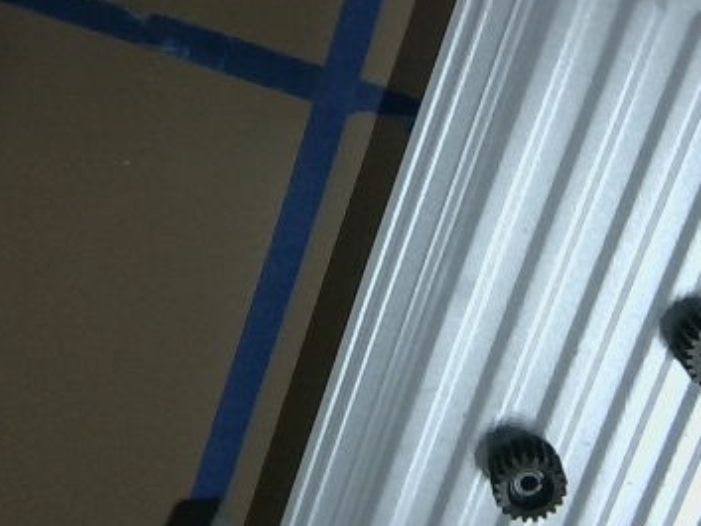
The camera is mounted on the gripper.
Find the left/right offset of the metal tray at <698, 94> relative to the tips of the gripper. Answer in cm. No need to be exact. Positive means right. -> 6
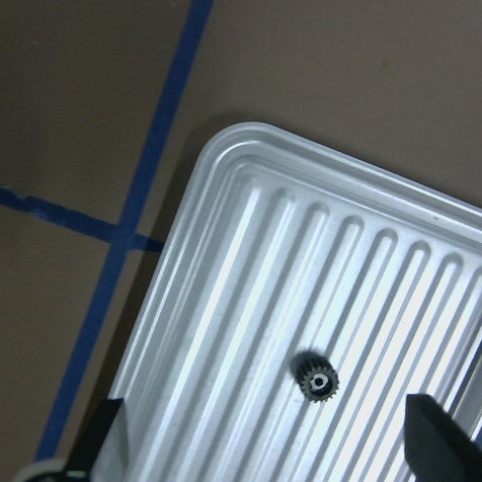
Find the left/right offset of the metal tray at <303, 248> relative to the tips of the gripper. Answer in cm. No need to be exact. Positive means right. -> 3
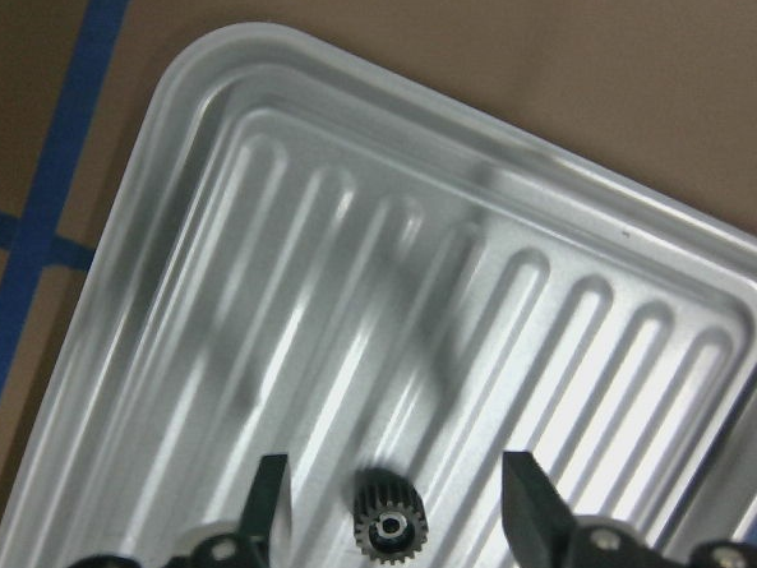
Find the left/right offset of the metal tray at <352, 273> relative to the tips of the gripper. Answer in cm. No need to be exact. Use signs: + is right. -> -1
